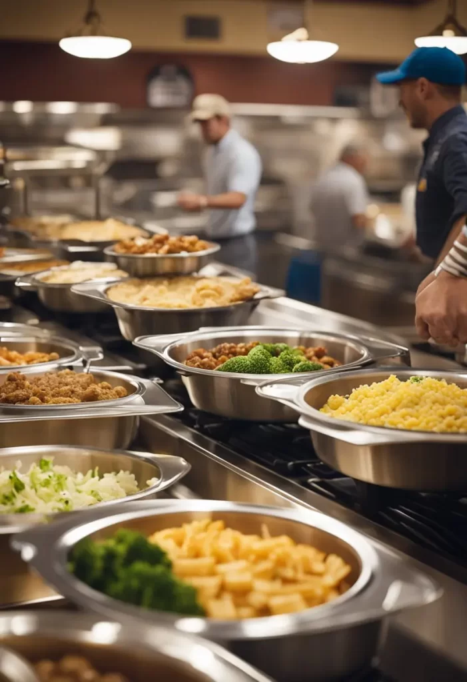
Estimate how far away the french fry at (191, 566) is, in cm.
132.0
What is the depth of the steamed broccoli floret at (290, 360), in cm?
223.8
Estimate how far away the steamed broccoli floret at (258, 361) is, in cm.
216.8
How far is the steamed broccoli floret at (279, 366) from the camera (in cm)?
218.6
